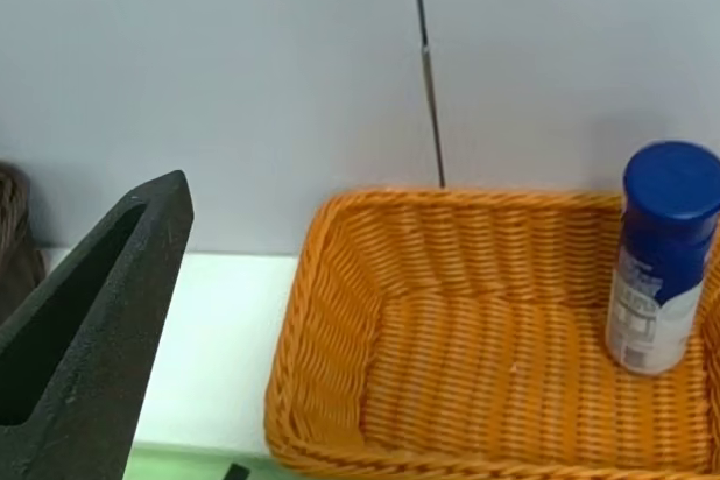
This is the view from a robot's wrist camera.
[request] Tell me if the blue-capped bottle would slide into a 0.02 metres opening without touching the sides.
A. Yes
B. No
[reply] B
[request] Please identify which of the blue-capped bottle and the orange basket is nearest the camera.
A. the orange basket
B. the blue-capped bottle
[reply] B
